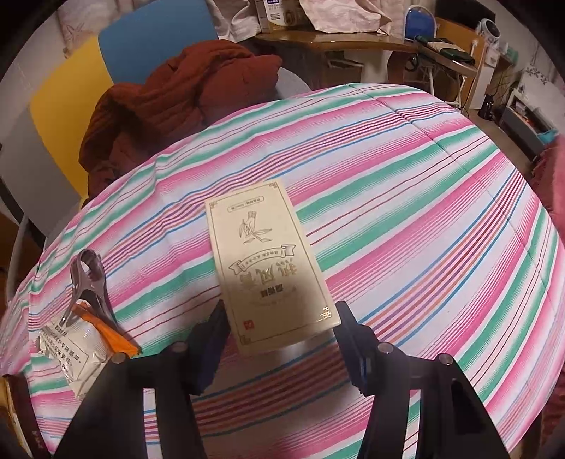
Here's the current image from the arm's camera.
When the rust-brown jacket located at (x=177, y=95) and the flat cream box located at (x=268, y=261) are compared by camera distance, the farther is the rust-brown jacket.
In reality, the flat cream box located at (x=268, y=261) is 0.051 metres wide.
